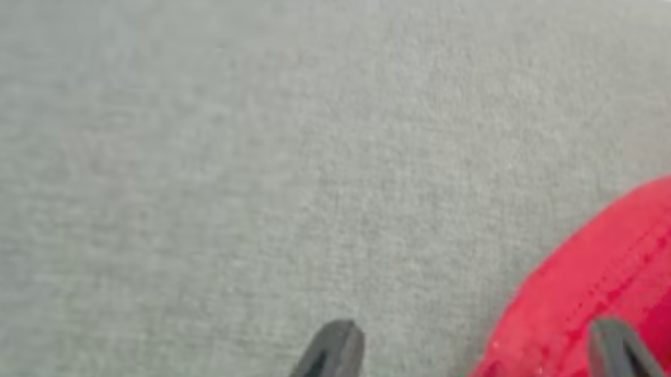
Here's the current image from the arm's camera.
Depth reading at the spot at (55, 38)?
From the viewpoint of this photo, the spot at (55, 38) is 8.0 inches away.
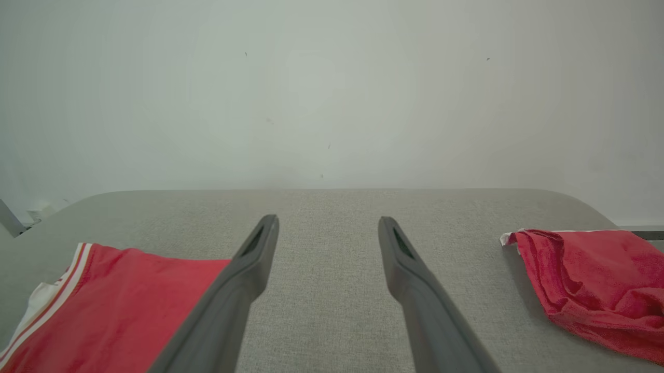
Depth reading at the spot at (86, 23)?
From the viewpoint of this photo, the spot at (86, 23) is 24.4 inches away.
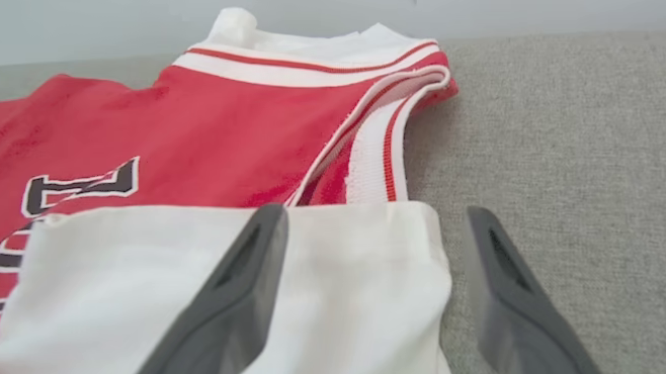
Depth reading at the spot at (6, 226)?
From the viewpoint of this photo, the spot at (6, 226) is 8.7 inches away.
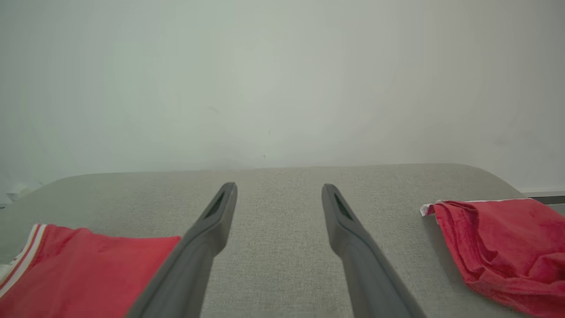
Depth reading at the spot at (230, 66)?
From the viewpoint of this photo, the spot at (230, 66) is 23.6 inches away.
